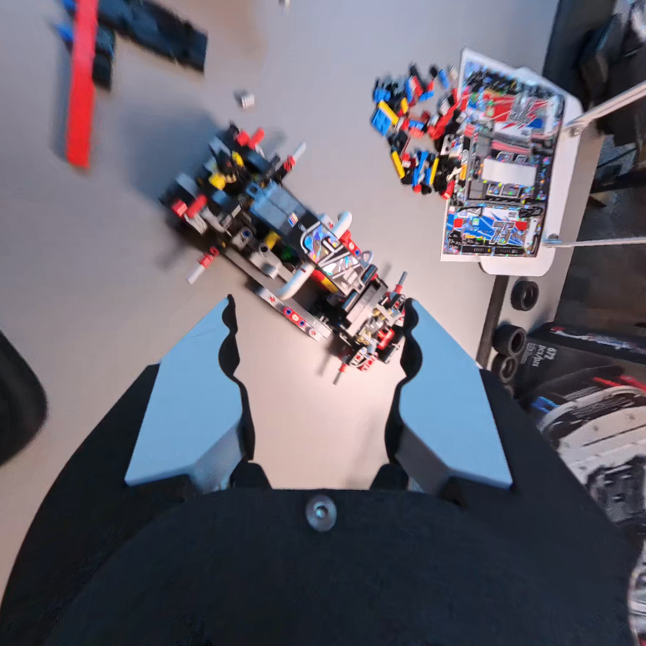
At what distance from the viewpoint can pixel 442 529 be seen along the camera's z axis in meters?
0.047

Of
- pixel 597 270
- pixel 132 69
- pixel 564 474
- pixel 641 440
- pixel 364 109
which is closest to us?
pixel 564 474

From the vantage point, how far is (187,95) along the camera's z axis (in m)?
0.184

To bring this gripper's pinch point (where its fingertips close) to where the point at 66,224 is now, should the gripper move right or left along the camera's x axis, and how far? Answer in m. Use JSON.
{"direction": "left", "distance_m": 0.161}

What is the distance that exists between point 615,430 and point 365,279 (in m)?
0.359

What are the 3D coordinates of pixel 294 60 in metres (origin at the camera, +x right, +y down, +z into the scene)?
(-0.022, -0.201, 0.207)

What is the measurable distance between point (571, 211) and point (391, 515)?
21.44 inches

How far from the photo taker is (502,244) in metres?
0.341

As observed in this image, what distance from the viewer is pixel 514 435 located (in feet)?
0.221

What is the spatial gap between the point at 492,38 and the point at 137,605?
1.512 ft

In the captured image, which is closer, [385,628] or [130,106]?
[385,628]

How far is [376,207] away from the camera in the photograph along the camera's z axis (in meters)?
0.263

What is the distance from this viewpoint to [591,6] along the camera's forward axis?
13.23 inches

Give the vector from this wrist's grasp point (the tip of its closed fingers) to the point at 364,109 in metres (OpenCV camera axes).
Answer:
(0.037, -0.174, 0.086)

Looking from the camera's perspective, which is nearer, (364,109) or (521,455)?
(521,455)

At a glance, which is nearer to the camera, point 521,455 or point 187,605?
point 187,605

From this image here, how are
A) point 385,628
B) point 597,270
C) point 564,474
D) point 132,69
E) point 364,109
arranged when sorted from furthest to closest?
point 597,270
point 364,109
point 132,69
point 564,474
point 385,628

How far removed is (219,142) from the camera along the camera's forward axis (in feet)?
0.584

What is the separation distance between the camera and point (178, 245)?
198 mm

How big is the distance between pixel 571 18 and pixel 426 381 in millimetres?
528

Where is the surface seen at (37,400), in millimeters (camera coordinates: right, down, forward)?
(-184, 50, 175)

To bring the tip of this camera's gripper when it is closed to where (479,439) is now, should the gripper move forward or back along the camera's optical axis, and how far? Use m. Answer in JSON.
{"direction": "back", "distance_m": 0.086}

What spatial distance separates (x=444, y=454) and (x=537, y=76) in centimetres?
45.7

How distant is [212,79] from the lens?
0.617 feet

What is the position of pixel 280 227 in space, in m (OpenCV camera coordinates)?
(-0.026, -0.058, 0.164)

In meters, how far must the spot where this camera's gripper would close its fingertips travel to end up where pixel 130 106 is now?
0.175

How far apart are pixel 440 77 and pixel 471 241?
16.5 centimetres
